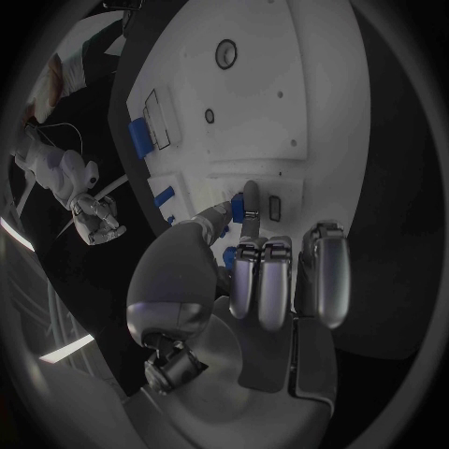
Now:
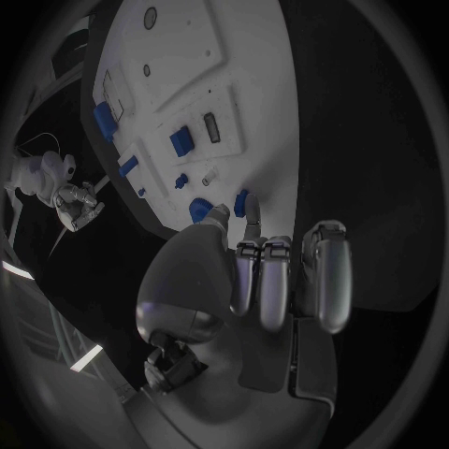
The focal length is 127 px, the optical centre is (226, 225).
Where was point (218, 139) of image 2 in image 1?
[277, 219]
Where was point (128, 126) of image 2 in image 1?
[168, 155]
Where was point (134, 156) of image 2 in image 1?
[170, 187]
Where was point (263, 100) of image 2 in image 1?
[326, 203]
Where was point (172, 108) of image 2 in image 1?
[231, 167]
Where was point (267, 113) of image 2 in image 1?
[326, 214]
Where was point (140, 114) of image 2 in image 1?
[187, 151]
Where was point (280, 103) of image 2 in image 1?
[339, 210]
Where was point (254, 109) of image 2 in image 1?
[317, 207]
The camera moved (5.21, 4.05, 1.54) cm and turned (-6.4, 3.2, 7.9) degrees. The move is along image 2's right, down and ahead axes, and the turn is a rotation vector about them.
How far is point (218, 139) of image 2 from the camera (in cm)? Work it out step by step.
Match in image 1: (277, 219)
Lens distortion: too large to triangulate
Depth ≈ 11.1 cm
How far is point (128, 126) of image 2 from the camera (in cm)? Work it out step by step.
Match in image 1: (168, 155)
Lens distortion: too large to triangulate
Depth ≈ 16.4 cm
